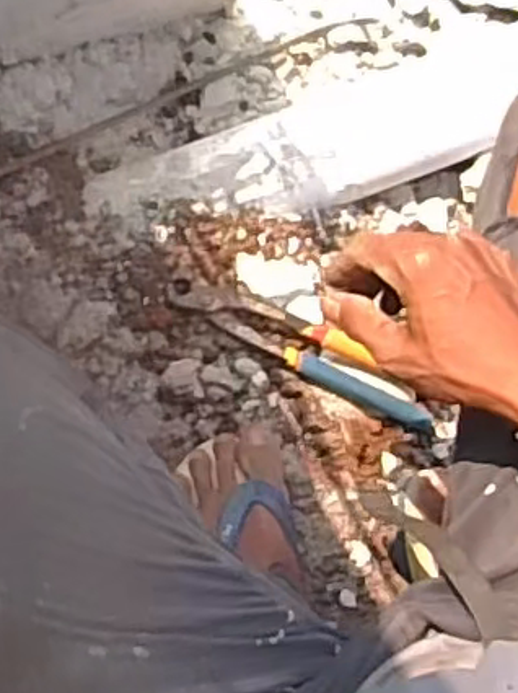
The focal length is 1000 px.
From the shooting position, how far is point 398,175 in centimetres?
79.7

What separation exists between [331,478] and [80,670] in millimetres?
381

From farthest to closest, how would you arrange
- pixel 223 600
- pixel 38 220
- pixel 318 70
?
pixel 318 70
pixel 38 220
pixel 223 600

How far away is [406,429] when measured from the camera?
0.781 meters

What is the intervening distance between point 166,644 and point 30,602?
71 millimetres

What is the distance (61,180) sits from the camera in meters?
0.752

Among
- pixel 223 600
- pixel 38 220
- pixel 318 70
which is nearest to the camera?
pixel 223 600

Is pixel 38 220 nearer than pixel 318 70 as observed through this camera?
Yes

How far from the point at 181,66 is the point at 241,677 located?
55.6 centimetres

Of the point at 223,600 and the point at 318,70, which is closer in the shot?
the point at 223,600

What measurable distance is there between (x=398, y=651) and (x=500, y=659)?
0.218ft

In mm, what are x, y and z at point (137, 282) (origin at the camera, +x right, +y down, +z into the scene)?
(-88, -46, 735)

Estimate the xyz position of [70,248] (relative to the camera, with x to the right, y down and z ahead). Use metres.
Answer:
(-0.131, -0.068, 0.704)

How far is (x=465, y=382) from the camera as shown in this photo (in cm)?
48.5

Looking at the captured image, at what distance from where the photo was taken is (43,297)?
693 millimetres

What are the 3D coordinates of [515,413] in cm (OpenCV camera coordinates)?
(12.4, 3.2, 47.5)

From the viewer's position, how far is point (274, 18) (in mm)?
916

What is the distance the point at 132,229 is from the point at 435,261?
0.998 ft

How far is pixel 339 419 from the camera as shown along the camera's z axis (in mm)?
772

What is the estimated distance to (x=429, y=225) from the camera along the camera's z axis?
2.698ft

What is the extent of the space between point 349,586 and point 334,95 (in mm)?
432

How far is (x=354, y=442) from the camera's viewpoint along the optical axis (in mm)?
767
